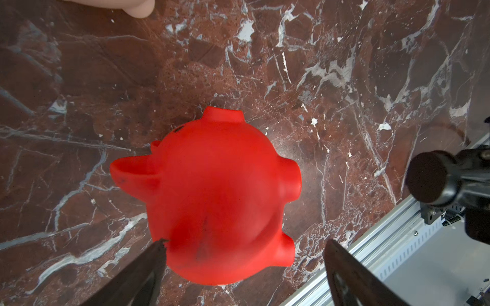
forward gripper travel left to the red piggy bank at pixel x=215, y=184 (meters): 0.010
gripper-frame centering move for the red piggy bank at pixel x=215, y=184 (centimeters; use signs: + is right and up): [-1.5, 3.4]
